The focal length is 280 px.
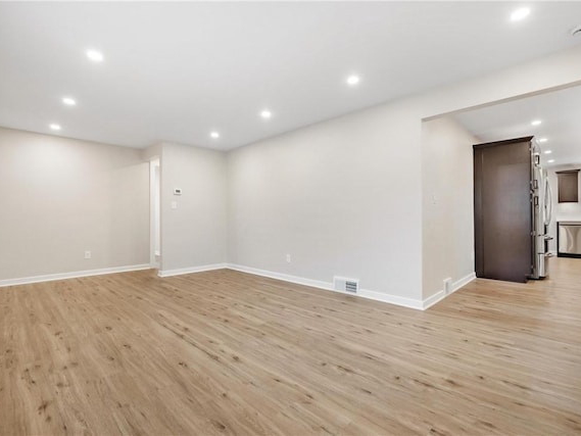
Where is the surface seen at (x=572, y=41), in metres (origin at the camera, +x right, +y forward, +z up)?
(2.29, 2.25, 1.43)

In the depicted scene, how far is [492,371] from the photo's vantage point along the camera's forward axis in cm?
191

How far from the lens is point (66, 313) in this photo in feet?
10.5

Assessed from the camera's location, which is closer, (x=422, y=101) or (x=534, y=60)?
(x=534, y=60)

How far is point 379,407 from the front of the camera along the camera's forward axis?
1.56 meters

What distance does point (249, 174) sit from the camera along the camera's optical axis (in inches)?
220

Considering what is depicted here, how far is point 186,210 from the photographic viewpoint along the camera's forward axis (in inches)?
220

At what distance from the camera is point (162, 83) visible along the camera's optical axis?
120 inches

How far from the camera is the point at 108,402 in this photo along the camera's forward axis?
1.65 m

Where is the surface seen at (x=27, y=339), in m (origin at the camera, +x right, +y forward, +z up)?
(-2.31, 2.54, -1.07)

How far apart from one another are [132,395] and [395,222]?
2991mm

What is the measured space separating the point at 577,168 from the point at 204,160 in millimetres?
9682

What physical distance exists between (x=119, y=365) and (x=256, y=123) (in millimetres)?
3461

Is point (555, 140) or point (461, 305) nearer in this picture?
point (461, 305)

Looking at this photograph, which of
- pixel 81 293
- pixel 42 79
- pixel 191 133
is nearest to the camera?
pixel 42 79

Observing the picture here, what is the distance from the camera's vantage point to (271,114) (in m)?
3.99

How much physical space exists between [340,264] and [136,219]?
14.3 ft

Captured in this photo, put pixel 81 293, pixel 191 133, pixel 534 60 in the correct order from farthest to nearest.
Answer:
pixel 191 133 → pixel 81 293 → pixel 534 60

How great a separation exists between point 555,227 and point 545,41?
25.4 ft

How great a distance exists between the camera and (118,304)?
11.6 feet

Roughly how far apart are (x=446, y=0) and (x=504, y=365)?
8.35ft

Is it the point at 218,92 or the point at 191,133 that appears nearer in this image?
the point at 218,92

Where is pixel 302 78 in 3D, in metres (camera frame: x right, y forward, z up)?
(0.13, 2.93, 1.44)
